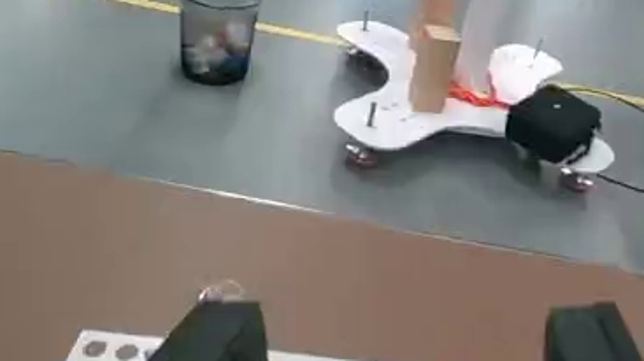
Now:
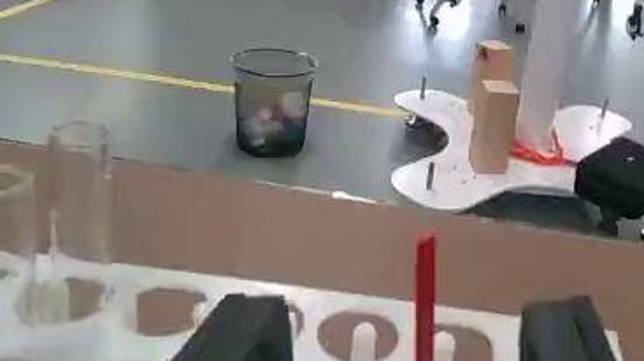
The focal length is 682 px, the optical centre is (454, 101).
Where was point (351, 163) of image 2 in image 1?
[293, 92]
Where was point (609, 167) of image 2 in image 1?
[537, 114]
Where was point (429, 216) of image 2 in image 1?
[399, 236]
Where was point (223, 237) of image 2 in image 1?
[241, 259]
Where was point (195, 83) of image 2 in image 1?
out of view
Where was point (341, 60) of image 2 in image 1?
out of view
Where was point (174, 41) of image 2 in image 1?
out of view
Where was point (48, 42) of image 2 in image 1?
out of view
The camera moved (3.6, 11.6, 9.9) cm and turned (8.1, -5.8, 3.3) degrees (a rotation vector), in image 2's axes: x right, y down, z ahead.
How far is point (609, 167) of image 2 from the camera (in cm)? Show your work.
Same point in image 1: (537, 114)
Lens distortion: small
With the camera's turn undone = (537, 114) rotated by (-8.1, 5.8, -3.3) degrees = (613, 205)
Parallax in y = 205 - 167 = 38 px
Pixels from centre = 205 - 101 = 104 px
Depth = (focal length · move down - pixels from centre · move ahead) / parallax = (682 · 11.6 - 104 · 9.9) / 38 = (7911.2 - 1029.6) / 38 = 6881.6 / 38 = 181.1 cm
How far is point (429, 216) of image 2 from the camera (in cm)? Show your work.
Same point in image 1: (399, 236)
Lens distortion: small
With the camera's turn undone = (399, 236) rotated by (-8.1, 5.8, -3.3) degrees = (478, 340)
Parallax in y = 340 - 216 = 124 px
Pixels from centre = 340 - 101 = 239 px
Depth = (focal length · move down - pixels from centre · move ahead) / parallax = (682 · 11.6 - 239 · 9.9) / 124 = (7911.2 - 2366.1) / 124 = 5545.1 / 124 = 44.7 cm
